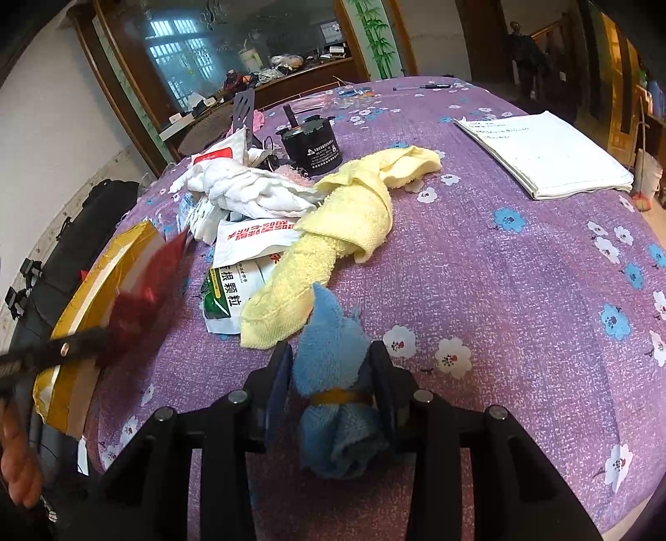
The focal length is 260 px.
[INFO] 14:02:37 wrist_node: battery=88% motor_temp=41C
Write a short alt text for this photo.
A gripper holds a rolled blue cloth over a table with a purple flowered cover.
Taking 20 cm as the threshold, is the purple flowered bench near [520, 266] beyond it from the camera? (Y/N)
N.
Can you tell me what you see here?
Your gripper is around a blue cloth tied with a yellowish band, on a purple flowered tablecloth with a yellow towel, white cloth, packets, a black container and an open notebook.
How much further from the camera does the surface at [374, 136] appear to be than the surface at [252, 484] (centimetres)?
20.8 cm.
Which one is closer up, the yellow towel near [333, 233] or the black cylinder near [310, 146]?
The yellow towel.
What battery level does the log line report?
88%
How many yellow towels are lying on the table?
Just one
